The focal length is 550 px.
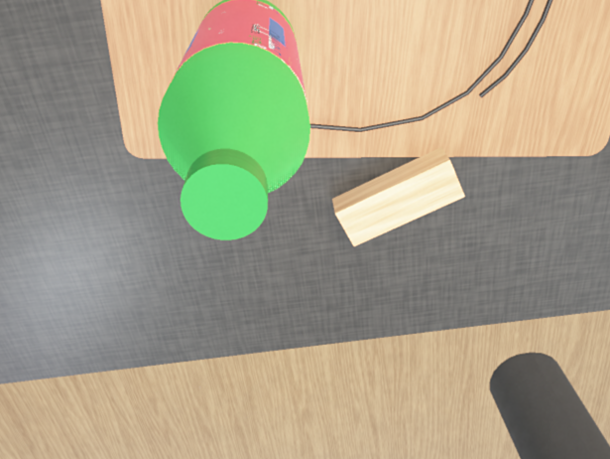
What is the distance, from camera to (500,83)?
1.305 feet

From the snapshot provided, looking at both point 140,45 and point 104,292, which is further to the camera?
point 104,292

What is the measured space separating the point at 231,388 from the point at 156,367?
0.243 m

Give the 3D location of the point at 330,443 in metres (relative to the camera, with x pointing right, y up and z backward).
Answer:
(0.088, -0.729, -1.870)

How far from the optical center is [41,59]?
0.373 metres

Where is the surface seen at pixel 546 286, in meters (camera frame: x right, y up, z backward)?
(0.219, -0.052, -0.503)

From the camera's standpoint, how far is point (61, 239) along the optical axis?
1.473 feet

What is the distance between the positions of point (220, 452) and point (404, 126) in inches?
67.55

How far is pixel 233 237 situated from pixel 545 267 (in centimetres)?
38.0

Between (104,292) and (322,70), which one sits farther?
(104,292)

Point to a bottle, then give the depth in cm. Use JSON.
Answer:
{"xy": [235, 116], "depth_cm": 21.0}

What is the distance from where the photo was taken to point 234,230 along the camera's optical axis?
0.196m

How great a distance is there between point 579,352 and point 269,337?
59.01 inches

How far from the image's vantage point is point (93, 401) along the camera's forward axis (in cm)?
170.4

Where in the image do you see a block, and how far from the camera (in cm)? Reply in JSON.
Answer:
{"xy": [398, 197], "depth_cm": 41.5}

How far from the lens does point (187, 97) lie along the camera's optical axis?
222 mm

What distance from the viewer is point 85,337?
505 millimetres

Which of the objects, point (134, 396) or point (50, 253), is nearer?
point (50, 253)

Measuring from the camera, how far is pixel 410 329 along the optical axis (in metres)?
0.521
